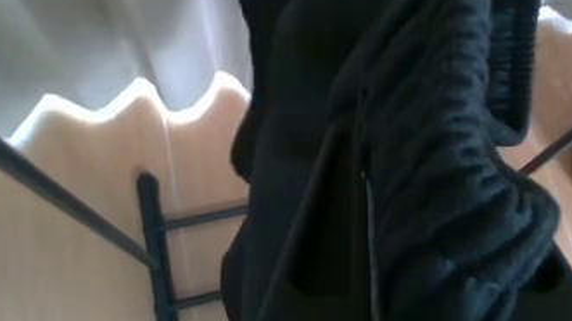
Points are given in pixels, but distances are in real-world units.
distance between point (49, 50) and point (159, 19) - 0.22 metres
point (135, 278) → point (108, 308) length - 0.08 metres
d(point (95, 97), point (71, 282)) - 0.40 metres
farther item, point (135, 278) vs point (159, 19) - point (135, 278)
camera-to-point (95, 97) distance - 1.31 metres
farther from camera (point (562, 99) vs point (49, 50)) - point (562, 99)
